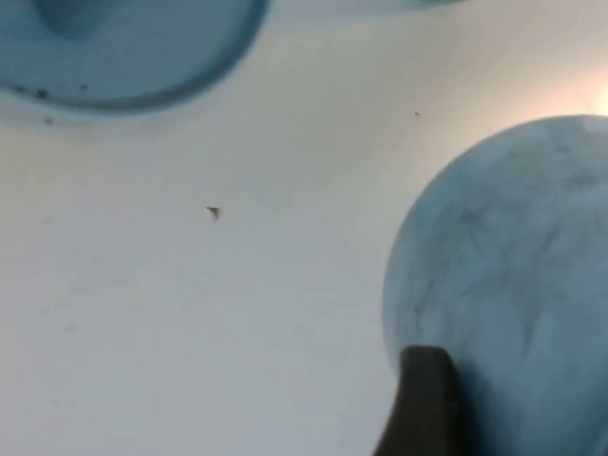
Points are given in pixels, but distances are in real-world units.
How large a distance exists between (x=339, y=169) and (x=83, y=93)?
131mm

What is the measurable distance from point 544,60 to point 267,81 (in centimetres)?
22.0

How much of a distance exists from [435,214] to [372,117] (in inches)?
11.95

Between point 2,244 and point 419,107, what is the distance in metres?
0.235

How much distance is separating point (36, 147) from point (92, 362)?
0.280ft

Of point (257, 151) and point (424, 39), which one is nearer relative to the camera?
point (257, 151)

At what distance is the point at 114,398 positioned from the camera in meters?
0.332

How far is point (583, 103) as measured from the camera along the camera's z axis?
544mm

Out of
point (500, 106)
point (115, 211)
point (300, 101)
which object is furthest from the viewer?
point (500, 106)

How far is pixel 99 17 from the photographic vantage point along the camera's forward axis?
33.2 cm

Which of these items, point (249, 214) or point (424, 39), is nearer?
point (249, 214)

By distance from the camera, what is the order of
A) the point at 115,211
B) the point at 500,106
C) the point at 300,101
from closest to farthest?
the point at 115,211 → the point at 300,101 → the point at 500,106

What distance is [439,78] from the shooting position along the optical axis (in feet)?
1.541

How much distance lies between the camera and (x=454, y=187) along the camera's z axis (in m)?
0.136

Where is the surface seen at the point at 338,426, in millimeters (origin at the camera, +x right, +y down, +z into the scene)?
(16, 91, 389)

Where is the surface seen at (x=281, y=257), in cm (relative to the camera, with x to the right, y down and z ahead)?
(-1.0, 1.3, 38.6)

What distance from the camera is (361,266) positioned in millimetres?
412

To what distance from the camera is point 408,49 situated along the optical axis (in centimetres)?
45.9

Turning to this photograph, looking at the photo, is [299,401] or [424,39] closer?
[299,401]

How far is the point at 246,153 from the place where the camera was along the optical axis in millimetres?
384

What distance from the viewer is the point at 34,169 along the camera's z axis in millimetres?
328

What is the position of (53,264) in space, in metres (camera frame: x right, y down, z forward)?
(-0.095, 0.014, 0.327)
